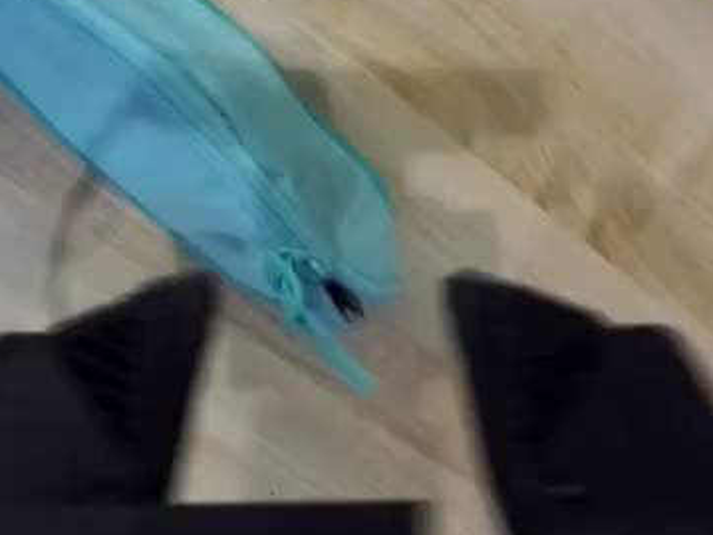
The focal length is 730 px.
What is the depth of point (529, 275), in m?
0.367
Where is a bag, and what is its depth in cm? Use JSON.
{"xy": [138, 70], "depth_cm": 23.7}
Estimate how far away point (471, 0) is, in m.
0.338
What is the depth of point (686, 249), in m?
0.376
